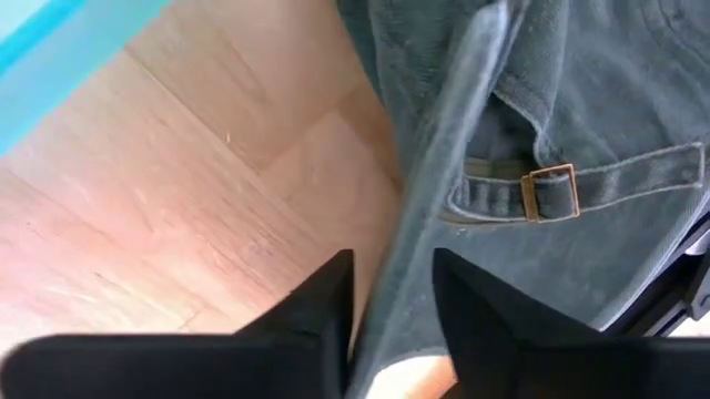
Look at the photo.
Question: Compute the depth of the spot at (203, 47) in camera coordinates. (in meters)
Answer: 0.103 meters

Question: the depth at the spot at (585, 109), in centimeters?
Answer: 11.9 centimeters

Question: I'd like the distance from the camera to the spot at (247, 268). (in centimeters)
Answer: 13.3 centimeters

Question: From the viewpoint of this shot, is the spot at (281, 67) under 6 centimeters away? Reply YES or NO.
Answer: NO

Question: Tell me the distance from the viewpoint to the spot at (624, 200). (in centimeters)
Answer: 12.7 centimeters

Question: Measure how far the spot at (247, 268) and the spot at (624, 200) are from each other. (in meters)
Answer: 0.138 meters

